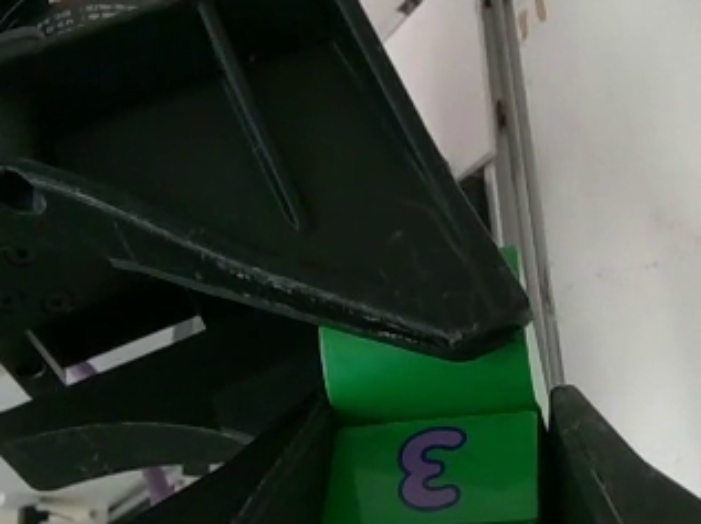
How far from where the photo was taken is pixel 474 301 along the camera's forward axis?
12.1cm

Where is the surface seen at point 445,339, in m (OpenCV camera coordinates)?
(0.013, 0.011, 0.120)

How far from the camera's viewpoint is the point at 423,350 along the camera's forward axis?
0.406ft

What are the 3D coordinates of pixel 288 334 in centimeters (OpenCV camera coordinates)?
(-1.3, 1.6, 20.0)

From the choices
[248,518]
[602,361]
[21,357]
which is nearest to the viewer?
[248,518]

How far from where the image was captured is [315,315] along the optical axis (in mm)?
131

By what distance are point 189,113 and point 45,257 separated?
5.1 cm

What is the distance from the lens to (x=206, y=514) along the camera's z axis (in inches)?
3.67

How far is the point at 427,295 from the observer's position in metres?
0.123

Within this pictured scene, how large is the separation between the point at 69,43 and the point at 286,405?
8.1 cm

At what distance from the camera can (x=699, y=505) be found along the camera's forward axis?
0.087 m

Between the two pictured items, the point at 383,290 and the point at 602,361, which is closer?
the point at 383,290

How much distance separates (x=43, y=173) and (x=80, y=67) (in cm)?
2.4

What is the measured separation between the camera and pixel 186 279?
143mm

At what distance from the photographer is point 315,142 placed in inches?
5.79

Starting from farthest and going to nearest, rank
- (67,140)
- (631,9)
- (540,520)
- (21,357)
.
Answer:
(631,9)
(21,357)
(67,140)
(540,520)

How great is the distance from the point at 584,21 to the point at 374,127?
17.69 inches

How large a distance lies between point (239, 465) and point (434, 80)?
2.022ft

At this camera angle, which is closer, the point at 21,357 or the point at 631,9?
the point at 21,357

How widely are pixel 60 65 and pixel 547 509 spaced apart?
0.107 meters

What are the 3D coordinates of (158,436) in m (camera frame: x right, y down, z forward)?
(-0.041, 0.038, 0.196)

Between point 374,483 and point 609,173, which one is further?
point 609,173

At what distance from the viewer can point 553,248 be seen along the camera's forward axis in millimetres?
532
